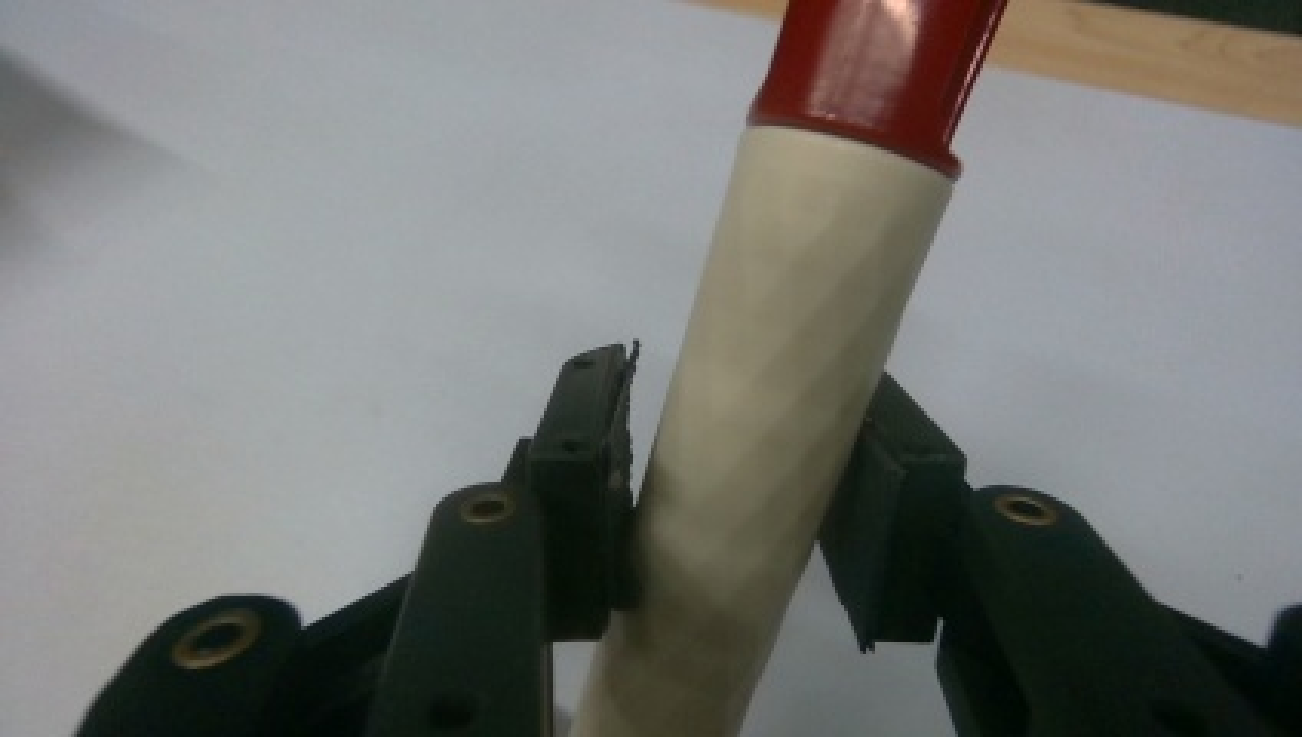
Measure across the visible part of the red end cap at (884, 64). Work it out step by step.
Physical size ≈ 2.0 cm
Opposite edges: (780, 37), (967, 86)
Size in the image = √((967 − 780)² + (86 − 37)²) = 193 px
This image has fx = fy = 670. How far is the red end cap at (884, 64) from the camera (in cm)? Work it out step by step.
Distance from the camera = focal length × physical size ÷ size in the image = 670 × 2.0 ÷ 193 = 6.9 cm
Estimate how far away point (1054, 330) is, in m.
0.211
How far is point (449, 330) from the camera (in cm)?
22.8
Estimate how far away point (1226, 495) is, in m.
0.179
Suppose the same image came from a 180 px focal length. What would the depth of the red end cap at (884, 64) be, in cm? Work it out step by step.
Distance from the camera = focal length × physical size ÷ size in the image = 180 × 2.0 ÷ 193 = 1.9 cm
